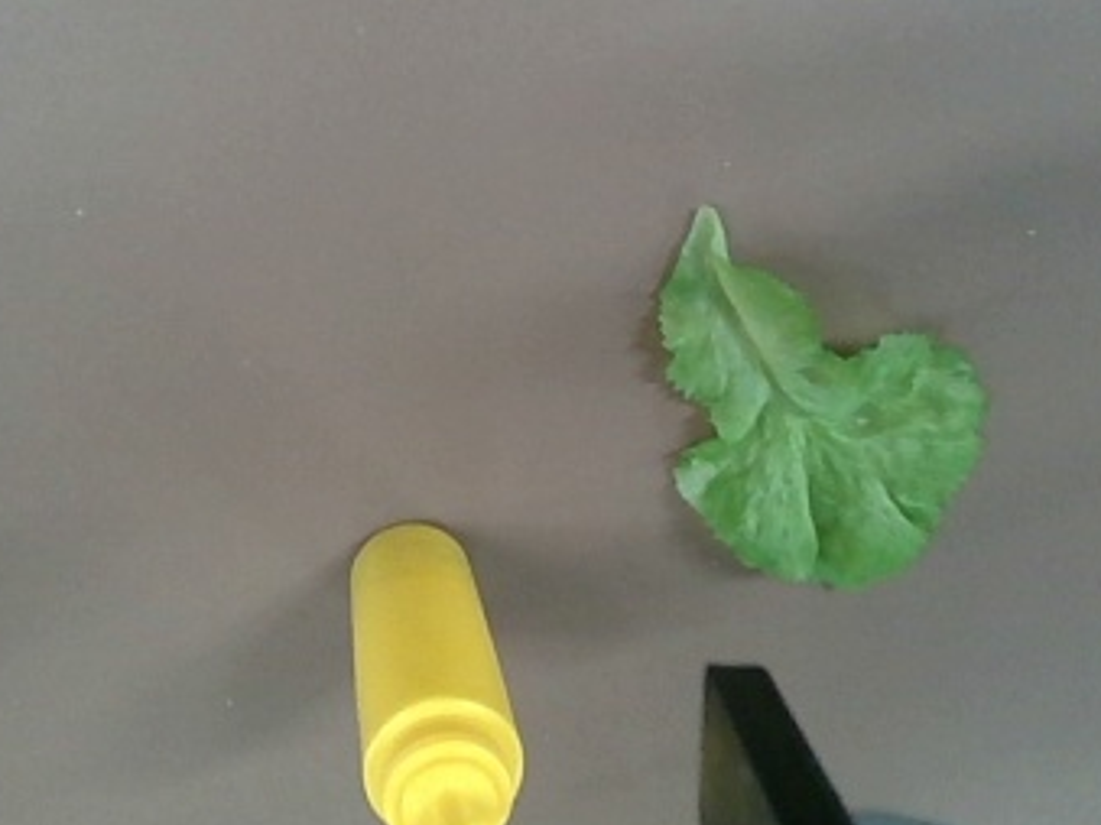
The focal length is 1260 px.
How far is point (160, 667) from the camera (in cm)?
50.2
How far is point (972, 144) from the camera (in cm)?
48.8
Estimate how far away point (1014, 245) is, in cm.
49.8
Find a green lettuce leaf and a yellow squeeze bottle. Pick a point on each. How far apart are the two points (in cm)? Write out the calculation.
Green lettuce leaf: pixel (833, 459), depth ≈ 49.8 cm
Yellow squeeze bottle: pixel (443, 764), depth ≈ 35.9 cm
Difference across the image ≈ 16.9 cm
Depth difference = 49.8 - 35.9 = 13.9 cm
Distance = √(difference across the image² + depth difference²) = √(16.9² + 13.9²) = 21.9 cm
